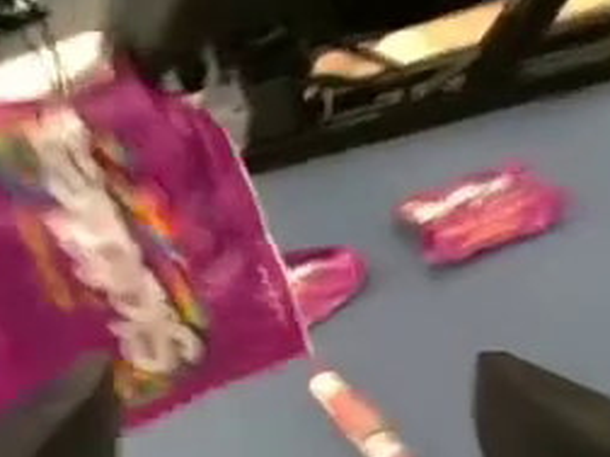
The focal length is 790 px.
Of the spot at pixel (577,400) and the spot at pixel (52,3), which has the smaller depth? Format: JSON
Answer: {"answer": "spot at pixel (577,400)"}
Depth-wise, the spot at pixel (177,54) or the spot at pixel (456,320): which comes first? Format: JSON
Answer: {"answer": "spot at pixel (177,54)"}
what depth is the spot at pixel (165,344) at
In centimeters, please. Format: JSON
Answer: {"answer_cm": 15.4}
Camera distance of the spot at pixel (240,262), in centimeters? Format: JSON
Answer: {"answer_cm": 15.9}
